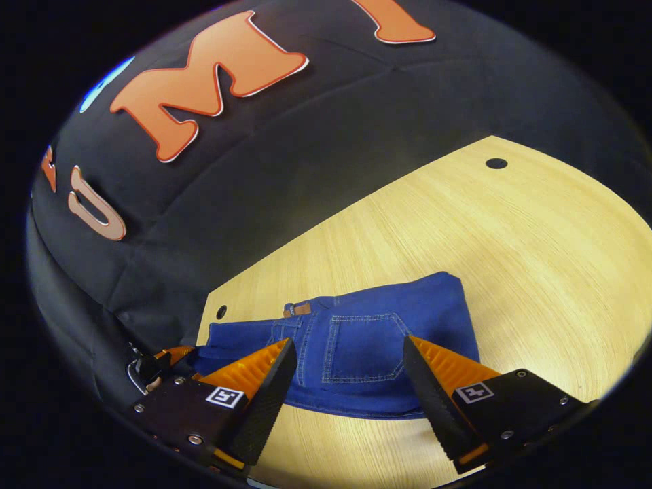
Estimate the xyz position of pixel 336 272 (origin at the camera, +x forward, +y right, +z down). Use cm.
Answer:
(43.4, 2.1, 6.3)

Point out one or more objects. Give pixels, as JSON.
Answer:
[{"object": "folded jeans", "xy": [355, 339]}]

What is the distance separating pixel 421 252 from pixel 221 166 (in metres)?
0.429

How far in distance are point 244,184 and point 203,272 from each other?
352 millimetres

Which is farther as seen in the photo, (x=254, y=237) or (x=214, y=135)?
(x=254, y=237)

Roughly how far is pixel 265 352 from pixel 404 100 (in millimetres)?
530

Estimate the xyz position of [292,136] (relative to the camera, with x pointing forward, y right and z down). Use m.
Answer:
(0.375, -0.069, -0.240)

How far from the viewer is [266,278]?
54.8 centimetres

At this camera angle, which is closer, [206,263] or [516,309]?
[516,309]

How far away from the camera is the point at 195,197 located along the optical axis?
0.415 metres

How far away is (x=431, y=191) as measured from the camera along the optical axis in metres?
0.436

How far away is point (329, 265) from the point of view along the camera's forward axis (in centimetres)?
45.8

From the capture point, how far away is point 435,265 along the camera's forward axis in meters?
0.318

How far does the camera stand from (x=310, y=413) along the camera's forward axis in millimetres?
235

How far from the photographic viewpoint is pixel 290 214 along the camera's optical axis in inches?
20.46

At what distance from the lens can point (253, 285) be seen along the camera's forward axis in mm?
564

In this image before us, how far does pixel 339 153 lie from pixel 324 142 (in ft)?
0.143

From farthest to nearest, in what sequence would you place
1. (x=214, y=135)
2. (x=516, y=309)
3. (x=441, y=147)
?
1. (x=441, y=147)
2. (x=214, y=135)
3. (x=516, y=309)
